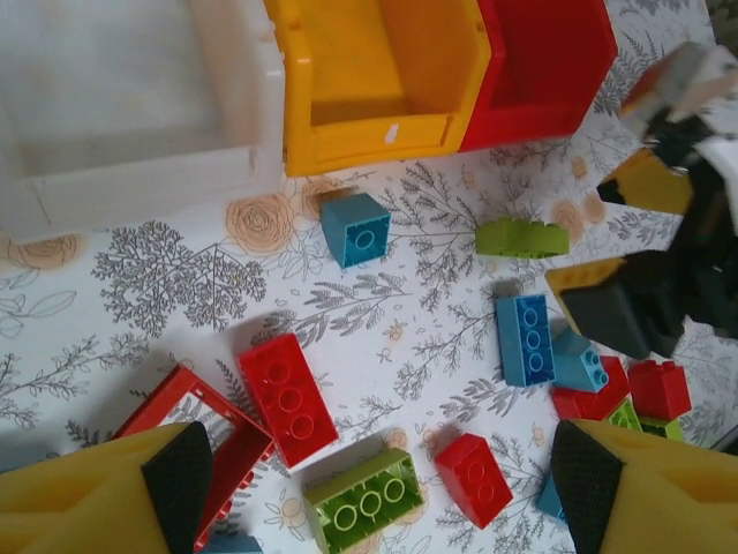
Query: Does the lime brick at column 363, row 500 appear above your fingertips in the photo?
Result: no
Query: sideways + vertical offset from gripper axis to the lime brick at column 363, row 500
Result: 1 cm left; 16 cm down
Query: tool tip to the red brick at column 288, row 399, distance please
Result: approx. 15 cm
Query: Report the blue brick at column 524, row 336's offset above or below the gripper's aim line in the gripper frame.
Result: 10 cm down
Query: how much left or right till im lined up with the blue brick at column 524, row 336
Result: 10 cm right
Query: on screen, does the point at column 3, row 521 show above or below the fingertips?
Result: below
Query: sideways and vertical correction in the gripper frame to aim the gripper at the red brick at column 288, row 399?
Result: 5 cm left; 9 cm down
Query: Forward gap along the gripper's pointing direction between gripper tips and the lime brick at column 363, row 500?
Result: approx. 11 cm
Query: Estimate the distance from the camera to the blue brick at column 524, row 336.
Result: approx. 32 cm
